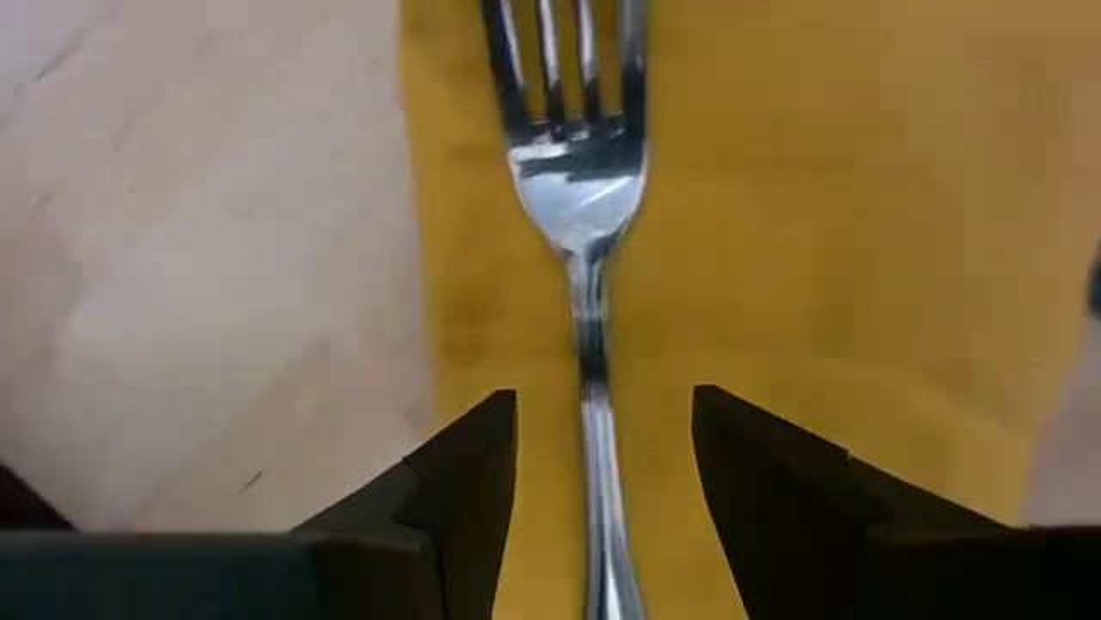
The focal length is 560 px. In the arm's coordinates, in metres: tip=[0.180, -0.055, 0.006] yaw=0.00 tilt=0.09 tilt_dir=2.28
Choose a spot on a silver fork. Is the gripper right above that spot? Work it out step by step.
Silver fork: pixel (585, 192)
Going straight down, the gripper lands at: (605, 394)
Offset right in the image ≈ -0.004 m
Offset up in the image ≈ 0.041 m
Image right, in the arm's axes = (cos(yaw), sin(yaw)) = (cos(0.00), sin(0.00)) = (1.000, 0.000)
Image up, in the arm's axes = (-sin(yaw), cos(yaw)) = (0.000, 1.000)
Move = offset right × image right + offset up × image up = -0.004 × (1.000, 0.000) + 0.041 × (0.000, 1.000) = (-0.004, 0.041) m
New position = tip + move = (0.180, -0.055) + (-0.004, 0.041) = (0.176, -0.014) m
Length of the move = √((-0.004)² + 0.041²) = 0.041 m
Lined up (within 0.02 m)? 0.041 ≥ 0.02, so no
